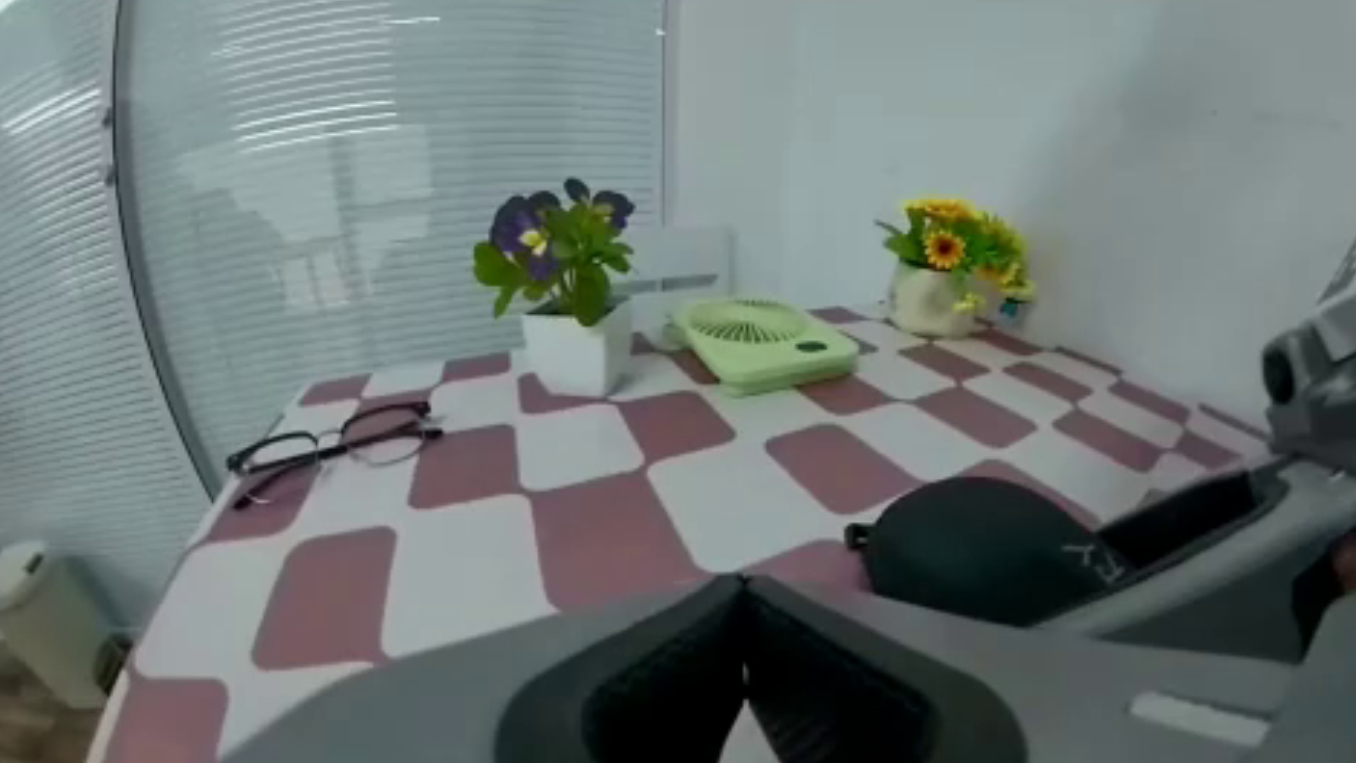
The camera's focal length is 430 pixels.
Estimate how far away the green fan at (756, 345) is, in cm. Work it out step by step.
Actual span ≈ 14.5 cm
Endpoints: (683, 345), (857, 345)
Apparent span = 857 - 683 = 174 px
Distance from the camera = focal length * actual span / apparent span = 430 * 14.5 / 174 = 35.8 cm
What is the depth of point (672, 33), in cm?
70.1
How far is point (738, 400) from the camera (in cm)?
32.0
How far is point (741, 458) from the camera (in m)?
0.253
